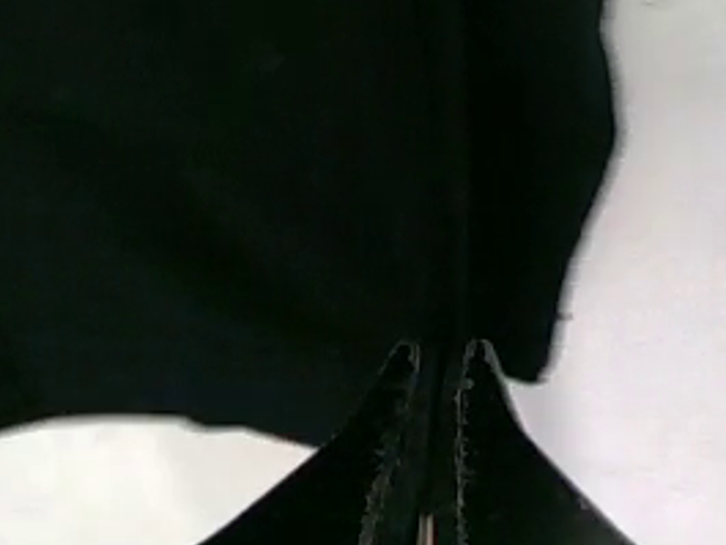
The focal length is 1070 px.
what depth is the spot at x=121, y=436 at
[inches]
9.0
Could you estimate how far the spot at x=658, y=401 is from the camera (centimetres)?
20.4
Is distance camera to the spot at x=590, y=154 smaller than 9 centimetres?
no
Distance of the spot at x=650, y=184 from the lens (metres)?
0.181
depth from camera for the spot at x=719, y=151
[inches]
6.9
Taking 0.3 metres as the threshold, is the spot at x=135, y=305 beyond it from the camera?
no
